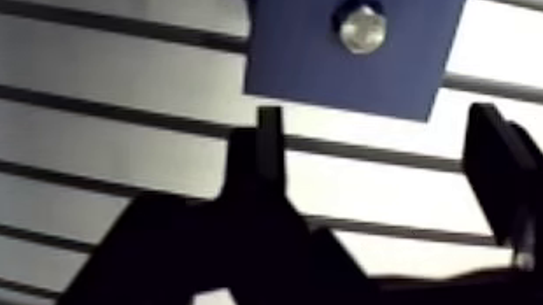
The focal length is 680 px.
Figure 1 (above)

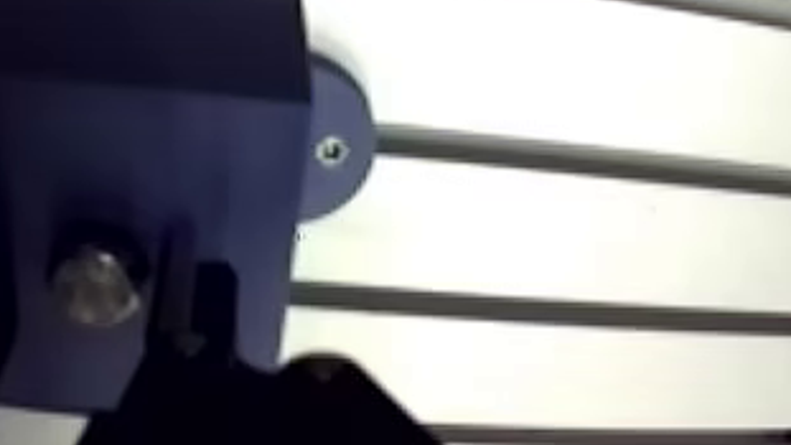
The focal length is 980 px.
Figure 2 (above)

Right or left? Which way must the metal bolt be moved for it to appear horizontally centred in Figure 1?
left
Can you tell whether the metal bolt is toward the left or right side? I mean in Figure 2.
left
